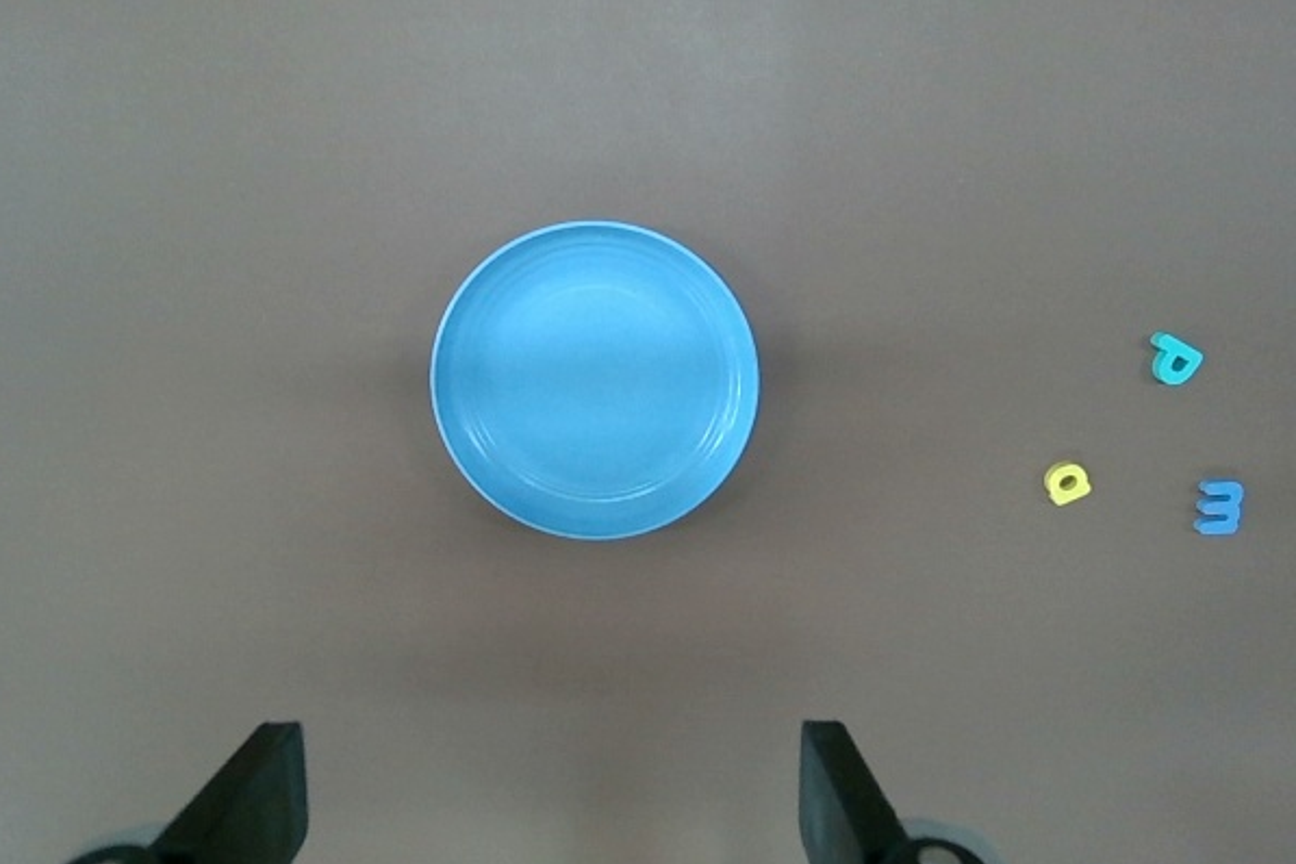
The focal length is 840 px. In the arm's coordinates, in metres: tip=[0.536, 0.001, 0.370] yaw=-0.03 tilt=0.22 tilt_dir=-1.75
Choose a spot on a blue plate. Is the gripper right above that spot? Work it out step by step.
Blue plate: at (593, 352)
Where the gripper would land: (610, 342)
Offset right in the image: about -0.010 m
Offset up in the image: about -0.005 m
Image right, in the arm's axes = (cos(yaw), sin(yaw)) = (cos(-0.03), sin(-0.03)) = (1.000, -0.030)
Image up, in the arm's axes = (-sin(yaw), cos(yaw)) = (0.030, 1.000)
Move = offset right * image right + offset up * image up = -0.010 * (1.000, -0.030) + (-0.005) * (0.030, 1.000) = (-0.010, -0.005) m
Target = tip + move = (0.536, 0.001) + (-0.010, -0.005) = (0.526, -0.004) m
Length of the move = sqrt((-0.010)^2 + (-0.005)^2) = 0.011 m
Lined up (within 0.02 m)? 0.011 < 0.02, so yes
